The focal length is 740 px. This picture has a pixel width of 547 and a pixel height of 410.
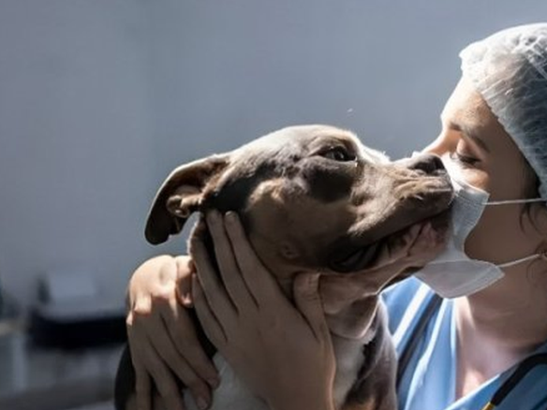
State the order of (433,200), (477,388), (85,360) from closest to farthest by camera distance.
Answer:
(433,200) < (477,388) < (85,360)

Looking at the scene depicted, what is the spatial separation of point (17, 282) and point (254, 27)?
1407 millimetres

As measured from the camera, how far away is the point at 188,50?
149cm

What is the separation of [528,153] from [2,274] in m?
1.96

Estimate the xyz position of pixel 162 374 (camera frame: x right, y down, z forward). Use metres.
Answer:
(-0.11, 0.18, 0.78)

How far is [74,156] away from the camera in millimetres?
2320

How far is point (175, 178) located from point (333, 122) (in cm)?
38

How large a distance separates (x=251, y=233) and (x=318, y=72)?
61 centimetres

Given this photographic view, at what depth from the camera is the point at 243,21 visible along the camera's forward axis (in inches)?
54.6

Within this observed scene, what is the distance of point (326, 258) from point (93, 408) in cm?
93

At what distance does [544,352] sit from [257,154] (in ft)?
1.36

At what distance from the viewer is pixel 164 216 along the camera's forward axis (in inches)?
31.6

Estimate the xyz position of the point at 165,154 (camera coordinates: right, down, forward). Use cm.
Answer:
(-21, -10, 147)

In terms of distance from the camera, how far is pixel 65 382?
5.56 feet

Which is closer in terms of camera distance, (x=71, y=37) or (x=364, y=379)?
(x=364, y=379)

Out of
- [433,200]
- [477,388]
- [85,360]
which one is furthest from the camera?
[85,360]

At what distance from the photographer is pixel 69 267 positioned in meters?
2.33

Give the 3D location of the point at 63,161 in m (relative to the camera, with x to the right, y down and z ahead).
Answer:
(-0.64, -0.13, 2.35)

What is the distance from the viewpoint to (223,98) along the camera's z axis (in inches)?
53.5

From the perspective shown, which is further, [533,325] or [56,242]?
[56,242]

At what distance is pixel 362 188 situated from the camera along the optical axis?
0.71 m

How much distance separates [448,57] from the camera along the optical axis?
1213mm
